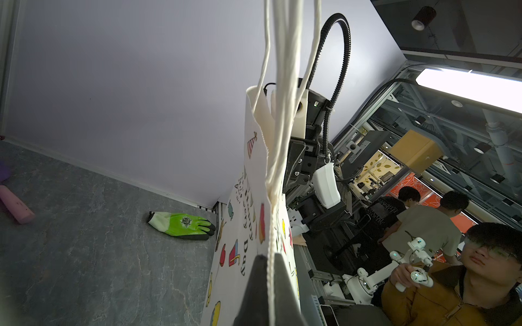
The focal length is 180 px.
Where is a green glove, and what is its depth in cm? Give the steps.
Position in the image: (182, 225)
Edges: (178, 237), (183, 213)
Size in pixels = sqrt((183 - 178)^2 + (237 - 213)^2) = 25 px
True size: about 8.2 cm
Distance from the camera = focal length * true size / size in pixels = 180 * 8.2 / 25 = 59.0 cm
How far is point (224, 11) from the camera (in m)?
0.508
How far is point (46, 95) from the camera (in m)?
0.511
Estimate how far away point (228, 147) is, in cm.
71.4
